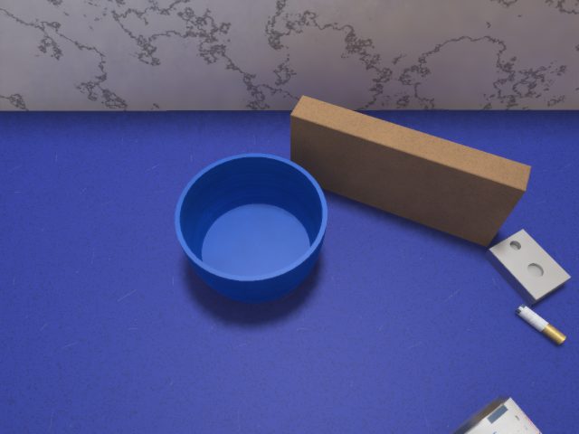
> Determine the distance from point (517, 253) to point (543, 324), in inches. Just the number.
2.7
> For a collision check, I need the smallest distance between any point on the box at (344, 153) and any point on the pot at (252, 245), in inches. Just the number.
1.2
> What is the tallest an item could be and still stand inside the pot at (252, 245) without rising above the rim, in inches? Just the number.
2.6
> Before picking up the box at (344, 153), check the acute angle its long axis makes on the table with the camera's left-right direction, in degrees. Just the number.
24
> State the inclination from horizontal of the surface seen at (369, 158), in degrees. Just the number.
90
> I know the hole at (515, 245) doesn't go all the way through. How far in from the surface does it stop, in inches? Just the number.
0.3
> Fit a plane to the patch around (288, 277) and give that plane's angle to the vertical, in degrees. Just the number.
1
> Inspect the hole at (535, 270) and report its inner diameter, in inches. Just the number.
0.6
